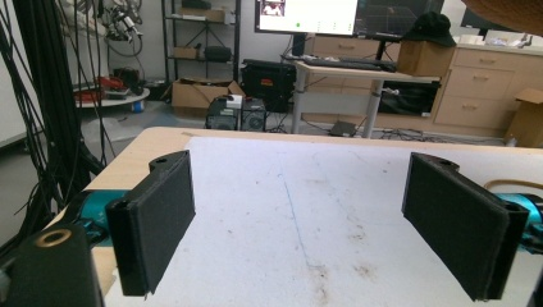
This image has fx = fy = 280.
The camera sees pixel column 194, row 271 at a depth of 0.21m.
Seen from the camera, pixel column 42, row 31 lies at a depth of 0.89m.
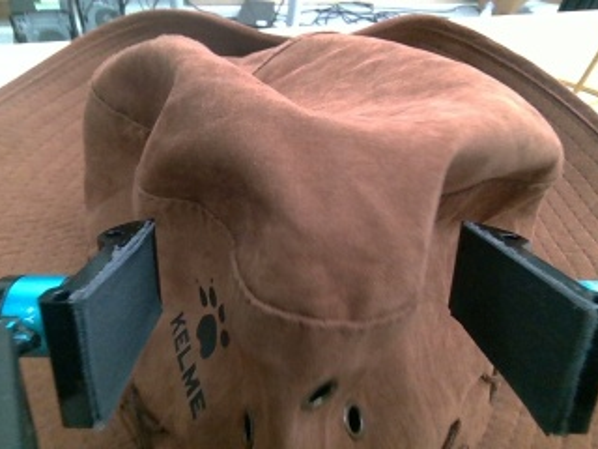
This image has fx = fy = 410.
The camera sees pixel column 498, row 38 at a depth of 0.52m.
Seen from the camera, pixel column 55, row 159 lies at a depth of 0.20m.
